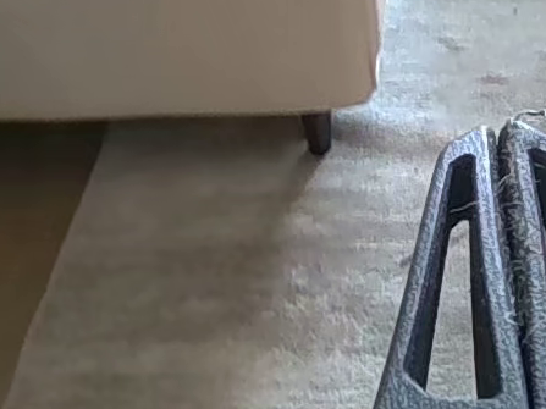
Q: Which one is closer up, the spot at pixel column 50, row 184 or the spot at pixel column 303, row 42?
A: The spot at pixel column 303, row 42.
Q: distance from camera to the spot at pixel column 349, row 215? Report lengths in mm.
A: About 1098 mm.
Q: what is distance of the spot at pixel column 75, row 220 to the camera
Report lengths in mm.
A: About 1181 mm.
